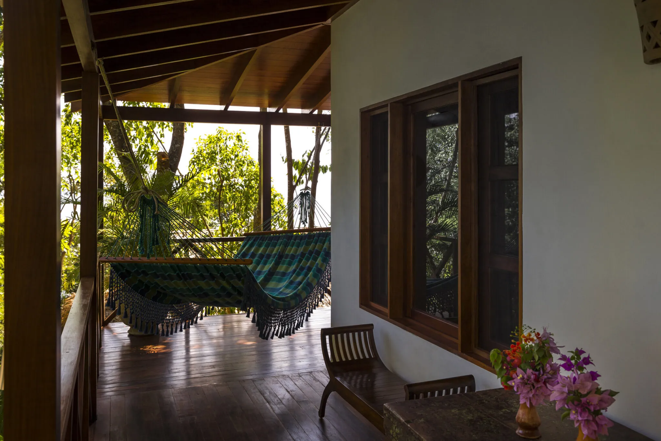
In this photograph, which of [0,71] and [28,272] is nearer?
[28,272]

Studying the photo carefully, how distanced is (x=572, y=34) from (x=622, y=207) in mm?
604

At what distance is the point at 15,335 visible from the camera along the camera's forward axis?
101 cm

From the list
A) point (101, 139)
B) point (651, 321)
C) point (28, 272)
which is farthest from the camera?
point (101, 139)

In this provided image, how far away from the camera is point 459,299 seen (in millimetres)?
2416

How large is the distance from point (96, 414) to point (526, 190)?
2508 mm

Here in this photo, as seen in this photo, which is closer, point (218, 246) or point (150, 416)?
point (150, 416)

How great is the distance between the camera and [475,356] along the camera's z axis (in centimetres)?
236

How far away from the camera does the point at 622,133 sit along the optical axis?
1.61 m

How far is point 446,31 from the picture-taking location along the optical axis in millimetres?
2508

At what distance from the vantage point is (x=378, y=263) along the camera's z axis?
3.45 meters

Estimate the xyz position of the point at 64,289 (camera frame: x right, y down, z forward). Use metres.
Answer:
(-3.01, 0.78, 6.24)

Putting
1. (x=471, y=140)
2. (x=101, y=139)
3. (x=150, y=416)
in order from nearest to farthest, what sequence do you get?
(x=471, y=140) < (x=150, y=416) < (x=101, y=139)

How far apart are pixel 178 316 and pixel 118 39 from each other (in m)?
1.75

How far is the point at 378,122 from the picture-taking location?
3.38 metres

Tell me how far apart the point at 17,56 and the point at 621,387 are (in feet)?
5.72

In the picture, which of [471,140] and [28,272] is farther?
[471,140]

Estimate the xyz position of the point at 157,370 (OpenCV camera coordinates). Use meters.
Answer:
(-1.21, 1.04, 3.84)

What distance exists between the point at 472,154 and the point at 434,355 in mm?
983

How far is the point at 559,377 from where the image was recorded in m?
1.39

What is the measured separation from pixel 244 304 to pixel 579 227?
221cm

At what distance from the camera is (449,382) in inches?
85.6

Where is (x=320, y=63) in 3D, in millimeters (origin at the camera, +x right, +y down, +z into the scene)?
(-80, -1320, 4641)
